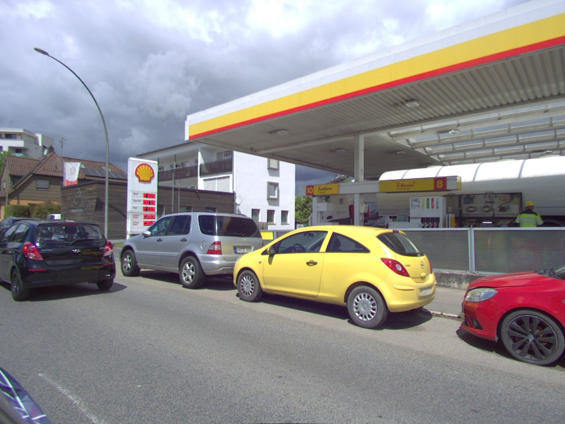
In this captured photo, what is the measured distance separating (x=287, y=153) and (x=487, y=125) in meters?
9.31

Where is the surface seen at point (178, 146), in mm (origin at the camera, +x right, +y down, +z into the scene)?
(-10462, -6401, 35718)

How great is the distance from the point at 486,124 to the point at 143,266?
13.1 metres

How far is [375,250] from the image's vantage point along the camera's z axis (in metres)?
5.13

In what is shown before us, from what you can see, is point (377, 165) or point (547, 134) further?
point (377, 165)

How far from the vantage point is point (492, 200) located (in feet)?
40.5

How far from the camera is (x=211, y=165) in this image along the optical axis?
35064 mm

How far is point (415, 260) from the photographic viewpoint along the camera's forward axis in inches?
204

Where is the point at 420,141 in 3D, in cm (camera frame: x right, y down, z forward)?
(686, -339, 1739)

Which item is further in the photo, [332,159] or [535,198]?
[332,159]

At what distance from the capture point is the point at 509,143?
16775mm

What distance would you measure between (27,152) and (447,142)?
89491 millimetres

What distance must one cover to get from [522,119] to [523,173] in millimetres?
2192

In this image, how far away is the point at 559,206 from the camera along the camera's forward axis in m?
11.3

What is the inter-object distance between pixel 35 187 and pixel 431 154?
40.0 m

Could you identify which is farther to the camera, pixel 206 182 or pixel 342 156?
pixel 206 182

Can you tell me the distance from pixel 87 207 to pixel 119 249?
62.3 feet

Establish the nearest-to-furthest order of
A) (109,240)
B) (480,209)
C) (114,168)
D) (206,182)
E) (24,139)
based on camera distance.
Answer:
(109,240)
(480,209)
(206,182)
(114,168)
(24,139)

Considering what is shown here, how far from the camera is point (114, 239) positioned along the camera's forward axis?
7.00 m

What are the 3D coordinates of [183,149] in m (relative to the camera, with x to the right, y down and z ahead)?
(-10.09, -6.13, 36.02)

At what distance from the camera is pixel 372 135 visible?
1469cm

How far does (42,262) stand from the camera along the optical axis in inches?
236

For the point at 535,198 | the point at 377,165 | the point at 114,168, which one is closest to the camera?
the point at 535,198
